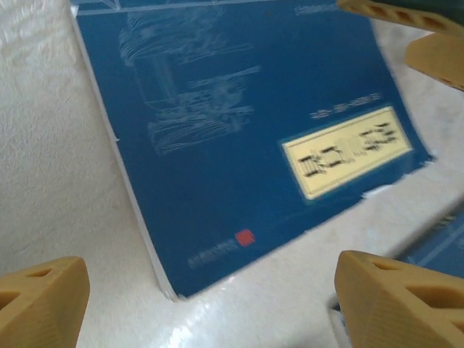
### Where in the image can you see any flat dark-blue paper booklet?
250,130

